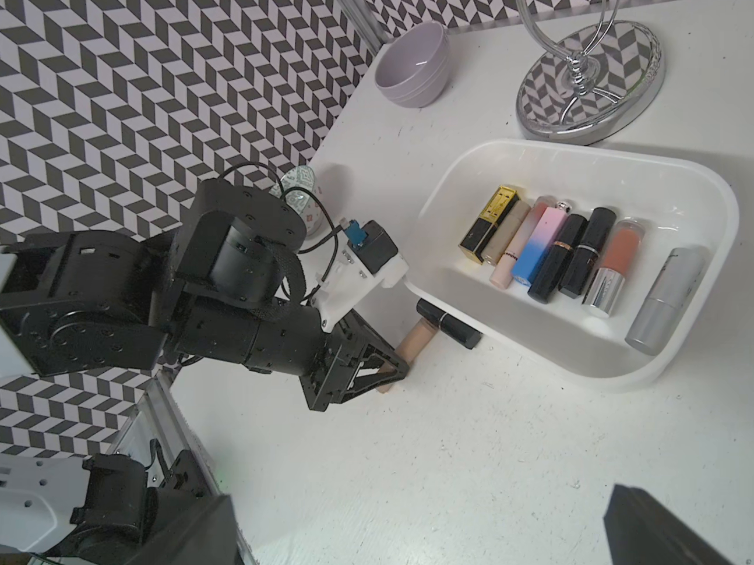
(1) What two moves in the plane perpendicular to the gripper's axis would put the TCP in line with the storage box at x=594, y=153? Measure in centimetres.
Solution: You'd move 15.4cm to the right and 3.8cm up.
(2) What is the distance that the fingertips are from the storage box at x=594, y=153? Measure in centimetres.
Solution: Approximately 30.5cm.
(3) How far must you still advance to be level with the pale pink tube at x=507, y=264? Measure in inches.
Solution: The pale pink tube at x=507, y=264 is 10.8in ahead.
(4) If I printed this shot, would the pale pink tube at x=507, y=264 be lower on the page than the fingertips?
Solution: No.
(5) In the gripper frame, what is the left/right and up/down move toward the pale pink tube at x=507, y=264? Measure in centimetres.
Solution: Move 10.1cm to the right and 5.9cm down.
